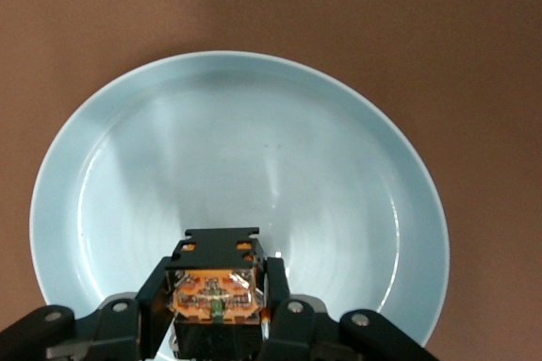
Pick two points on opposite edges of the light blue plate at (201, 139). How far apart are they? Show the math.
Physical size ~ 17.0 cm
Opposite edges: (38, 174), (441, 206)
Size in the image = sqrt((441 - 38)**2 + (206 - 174)**2) = 404 px
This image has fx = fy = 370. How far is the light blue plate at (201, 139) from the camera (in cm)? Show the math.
Distance = focal length * physical size / size in the image = 370 * 17.0 / 404 = 15.6 cm
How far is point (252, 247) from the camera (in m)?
0.14
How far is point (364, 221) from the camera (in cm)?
16.4
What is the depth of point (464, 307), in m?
0.17
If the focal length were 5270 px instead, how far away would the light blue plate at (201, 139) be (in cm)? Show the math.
Distance = focal length * physical size / size in the image = 5270 * 17.0 / 404 = 221.8 cm
